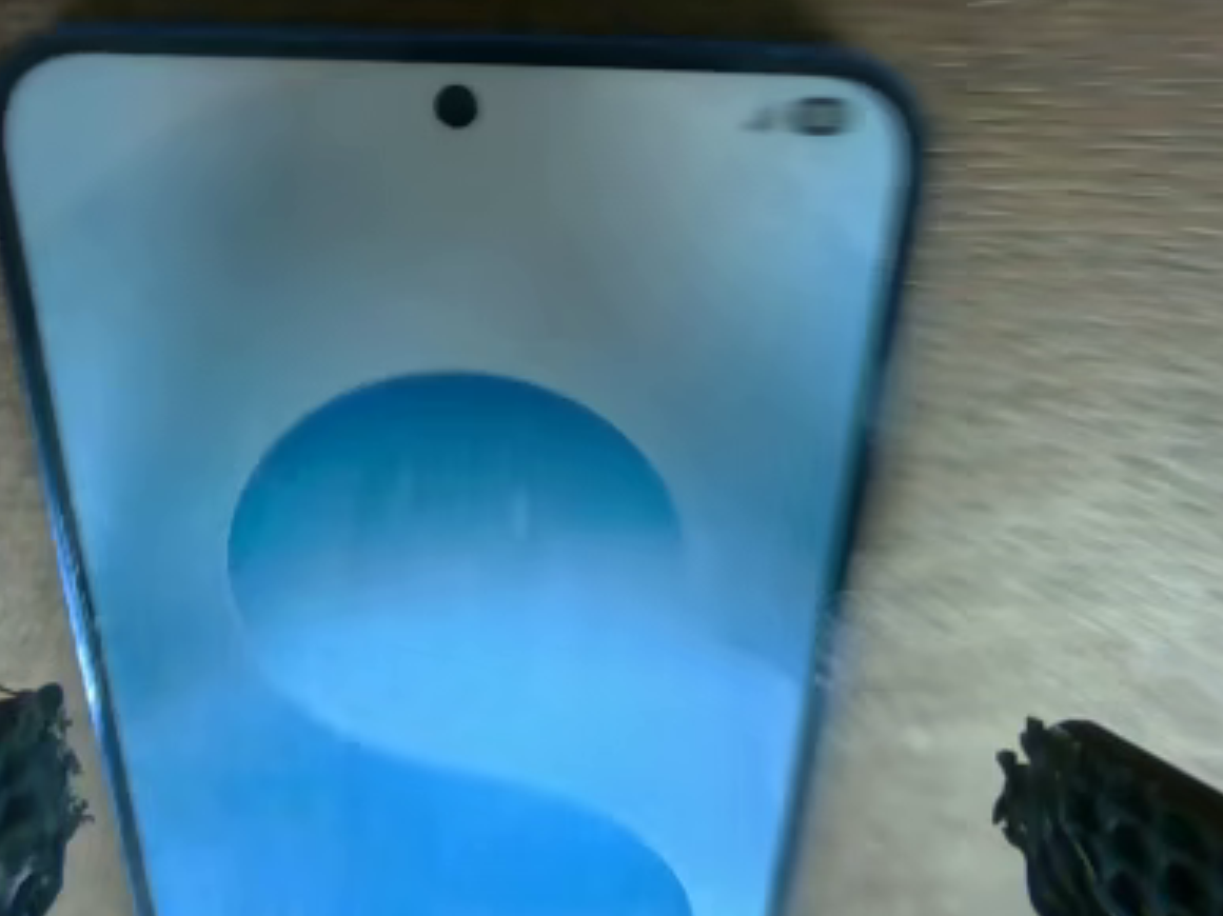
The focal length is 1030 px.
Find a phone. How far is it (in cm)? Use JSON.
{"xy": [453, 285], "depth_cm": 8.9}
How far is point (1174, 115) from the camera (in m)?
0.091
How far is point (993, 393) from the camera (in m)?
0.102
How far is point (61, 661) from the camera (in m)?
0.112
